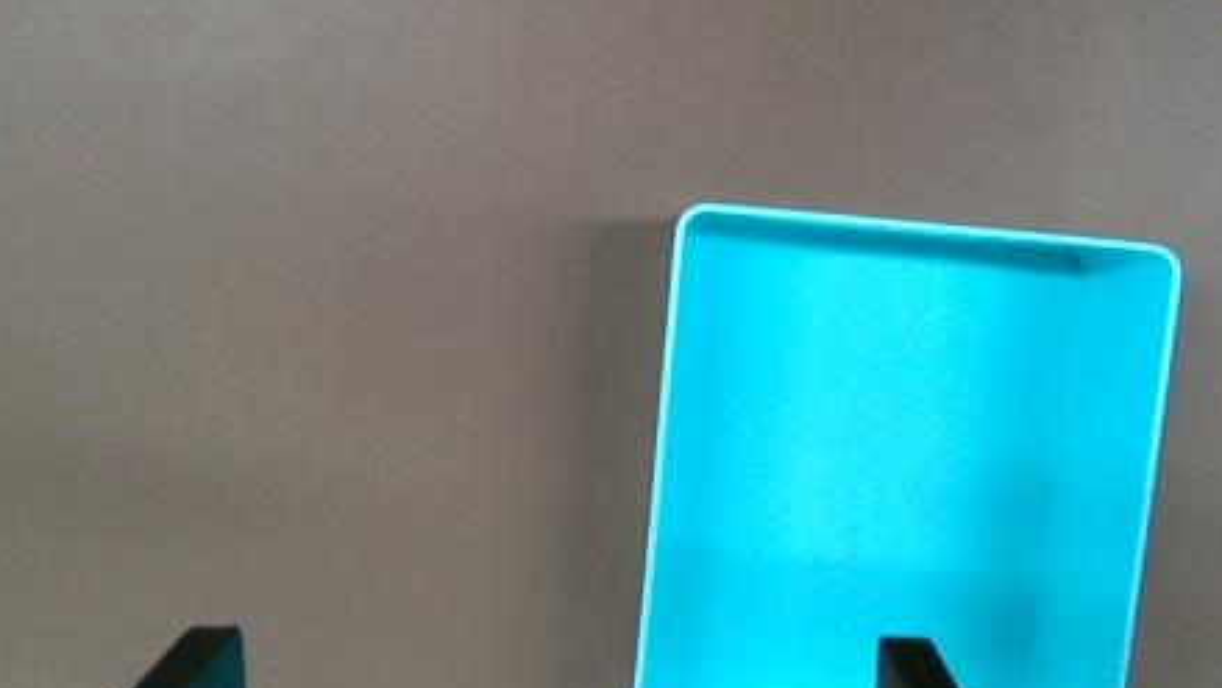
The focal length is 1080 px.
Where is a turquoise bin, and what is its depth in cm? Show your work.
Pixel: (908, 410)
Edge pixels: (652, 516), (1143, 562)
Apparent size = √((1143 − 652)² + (562 − 516)²) = 493 px
Physical size ≈ 26.0 cm
Depth = focal length × physical size / apparent size = 1080 × 26.0 / 493 = 57.0 cm
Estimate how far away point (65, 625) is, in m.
0.644
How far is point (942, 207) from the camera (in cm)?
60.4
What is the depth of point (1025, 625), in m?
0.623
